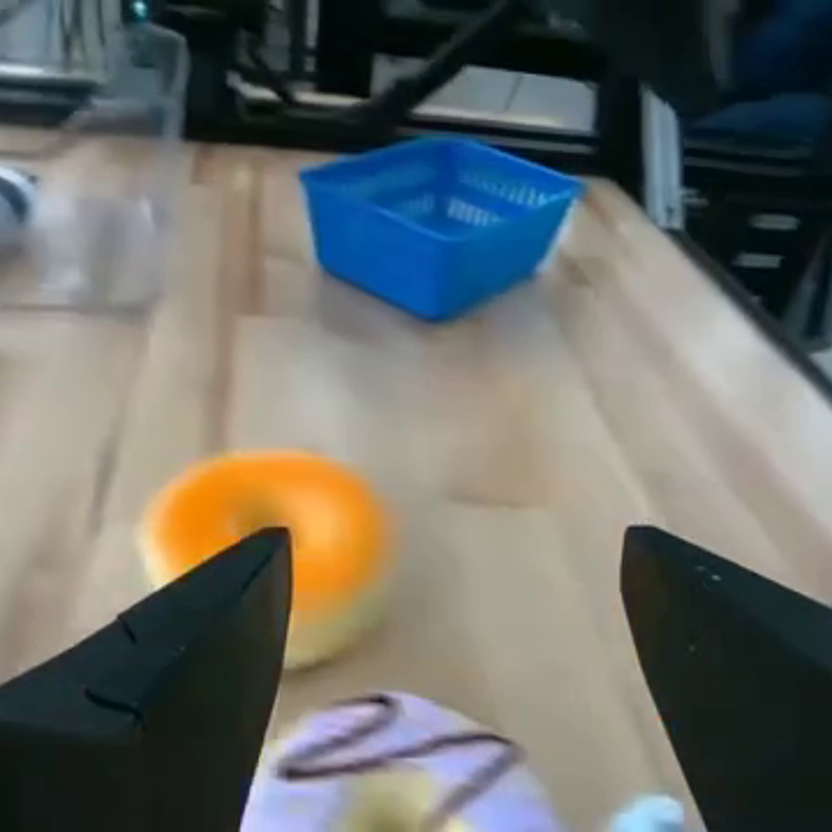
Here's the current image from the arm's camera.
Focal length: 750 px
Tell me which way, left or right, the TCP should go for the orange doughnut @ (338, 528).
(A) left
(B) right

(A)

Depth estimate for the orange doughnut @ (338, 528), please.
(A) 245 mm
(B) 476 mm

(A)

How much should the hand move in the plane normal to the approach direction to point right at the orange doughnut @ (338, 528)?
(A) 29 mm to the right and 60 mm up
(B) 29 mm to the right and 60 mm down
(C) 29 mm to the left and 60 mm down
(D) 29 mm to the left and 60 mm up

(C)

